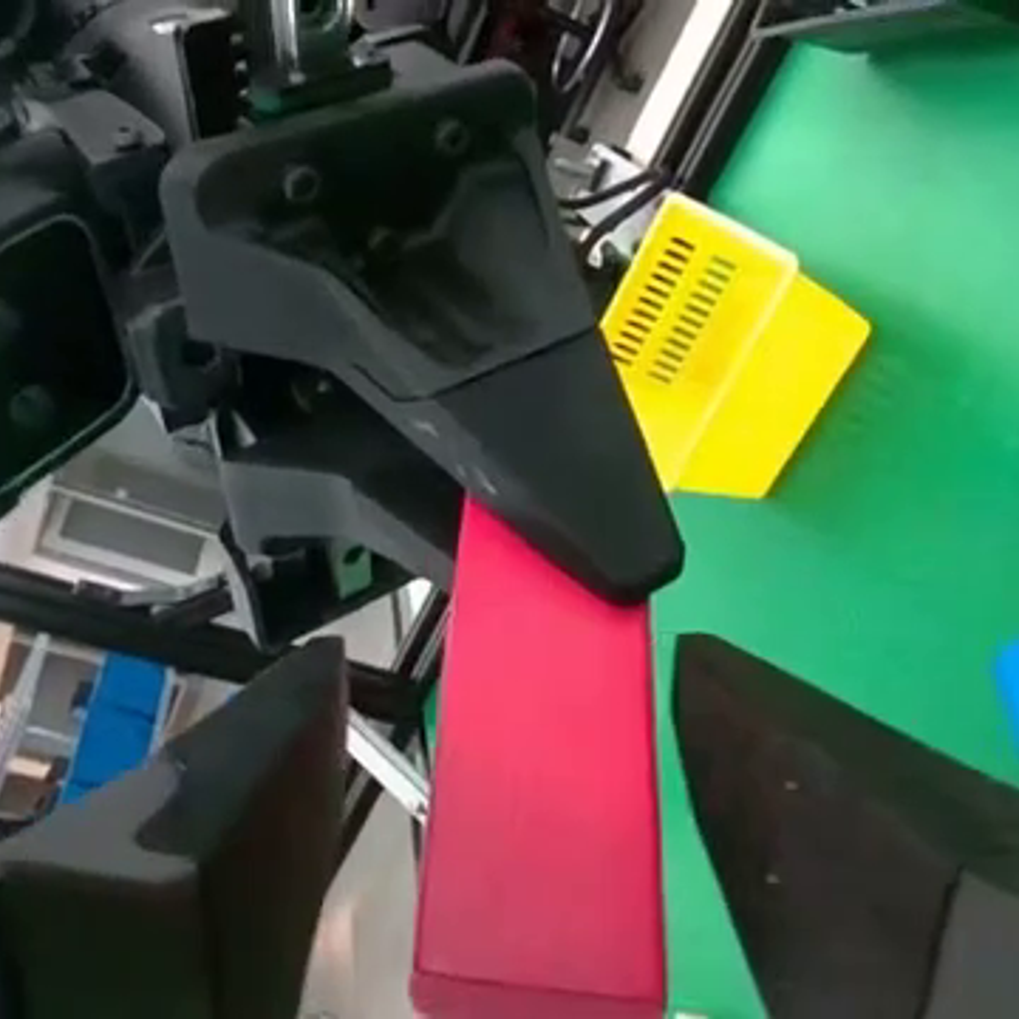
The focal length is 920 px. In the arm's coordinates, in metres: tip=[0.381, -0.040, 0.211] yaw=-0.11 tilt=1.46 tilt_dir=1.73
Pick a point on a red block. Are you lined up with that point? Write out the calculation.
Red block: at (542, 895)
Going straight down, the gripper lands at: (521, 676)
Error right in the picture ≈ -0.006 m, ignoring height (the point only appears right of the landing spot because of the viewpoint)
Error up in the picture ≈ -0.025 m
Picture right, in the arm's axes = (cos(yaw), sin(yaw)) = (cos(-0.11), sin(-0.11)) = (0.994, -0.110)
Picture up, in the arm's axes = (-sin(yaw), cos(yaw)) = (0.110, 0.994)
Move = error right · picture right + error up · picture up = -0.006 · (0.994, -0.110) + (-0.025) · (0.110, 0.994) = (-0.009, -0.024) m
Goal = tip + move = (0.381, -0.040) + (-0.009, -0.024) = (0.372, -0.064) m
Distance to move = √((-0.009)² + (-0.024)²) = 0.026 m
Lined up (within 0.02 m)? 0.026 ≥ 0.02, so no
